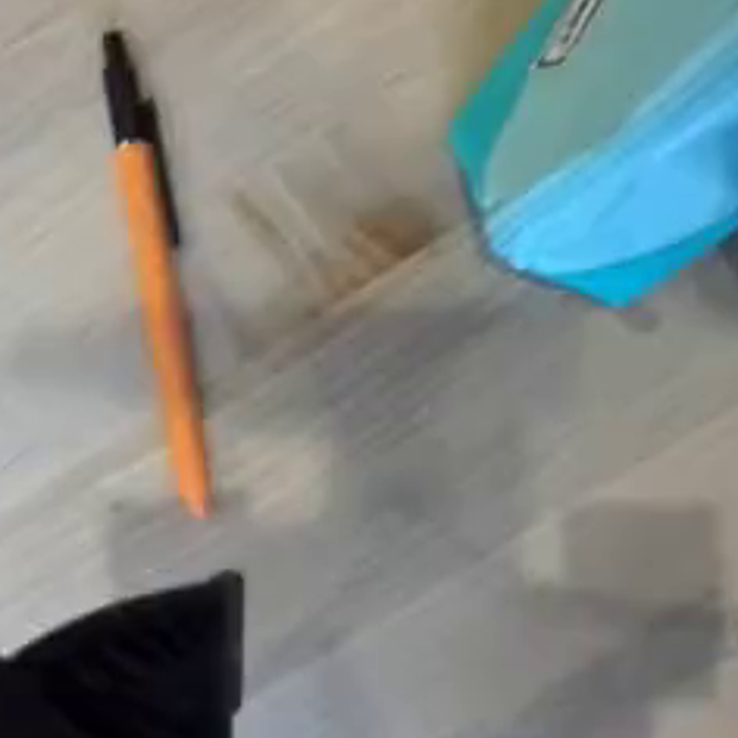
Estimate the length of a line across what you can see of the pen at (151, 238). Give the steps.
Physical size ≈ 14.8 cm
Edges: (113, 29), (202, 515)
Size in the image = √((202 - 113)² + (515 - 29)²) = 494 px
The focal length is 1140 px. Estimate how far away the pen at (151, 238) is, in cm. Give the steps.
Distance = focal length · physical size / size in the image = 1140 · 14.8 / 494 = 34.2 cm
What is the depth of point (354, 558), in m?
0.357
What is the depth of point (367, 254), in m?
0.350
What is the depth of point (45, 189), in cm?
35.1
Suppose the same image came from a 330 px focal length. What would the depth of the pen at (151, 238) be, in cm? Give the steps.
Distance = focal length · physical size / size in the image = 330 · 14.8 / 494 = 9.9 cm
